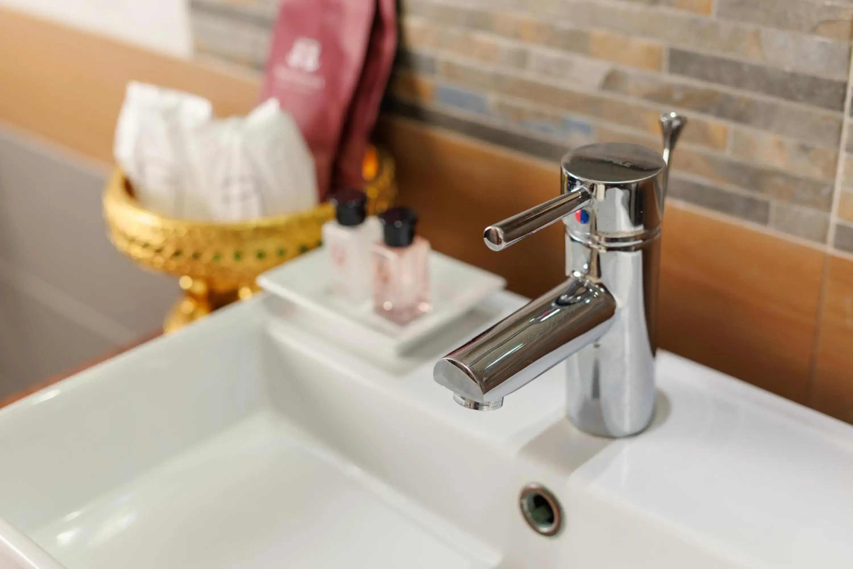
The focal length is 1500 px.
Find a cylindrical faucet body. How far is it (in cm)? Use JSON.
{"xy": [587, 298], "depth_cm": 79.7}
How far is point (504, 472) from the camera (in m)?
0.84
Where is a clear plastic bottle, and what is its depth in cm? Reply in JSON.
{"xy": [351, 245], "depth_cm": 91.7}
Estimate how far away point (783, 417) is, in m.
0.84
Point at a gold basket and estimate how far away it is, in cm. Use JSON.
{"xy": [223, 245], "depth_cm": 96.4}
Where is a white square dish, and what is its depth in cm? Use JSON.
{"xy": [362, 315], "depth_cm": 92.1}
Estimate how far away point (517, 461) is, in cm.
82.8
